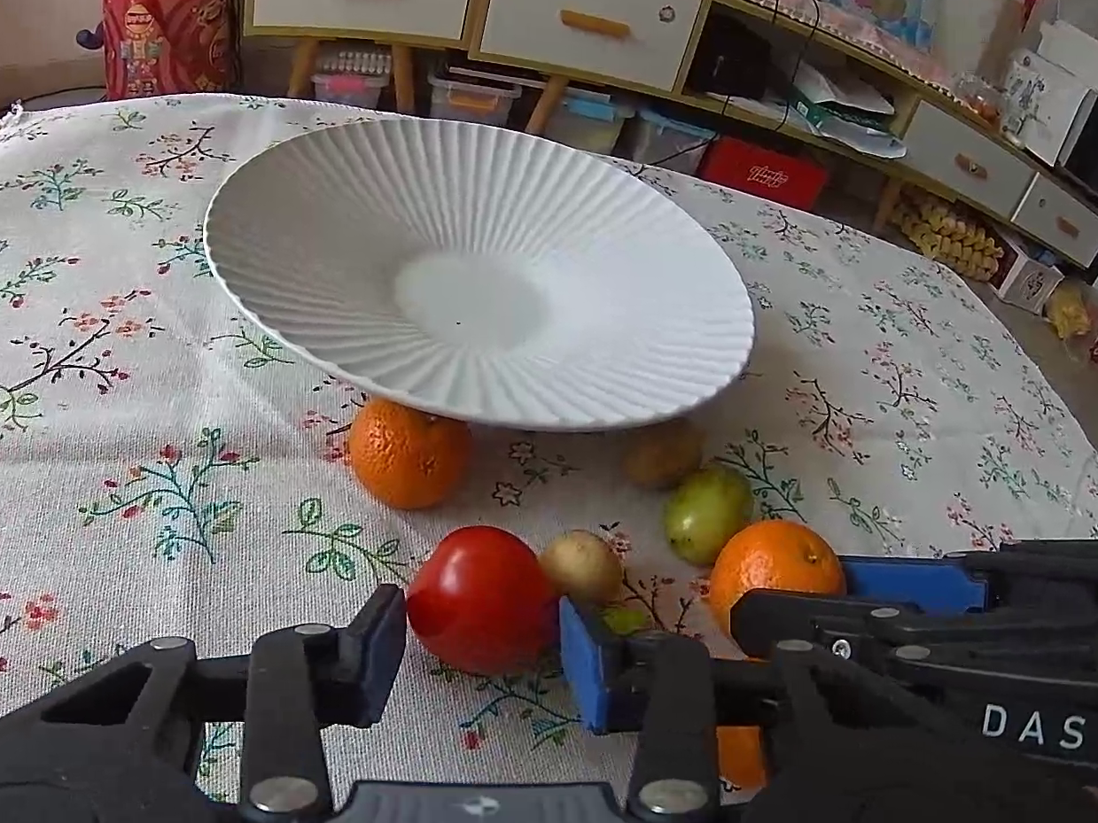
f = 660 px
Operator: If a person looks straight into the lens, is the green fruit @ [710, 507] on their left side relative to the red tomato @ [483, 606]?
[1] yes
[2] no
Robot: 1
Operator: When swapping the green fruit @ [710, 507] and the red tomato @ [483, 606], which object travels toward the left of the frame: the red tomato @ [483, 606] or the green fruit @ [710, 507]?
[1] the green fruit
[2] the red tomato
Robot: 1
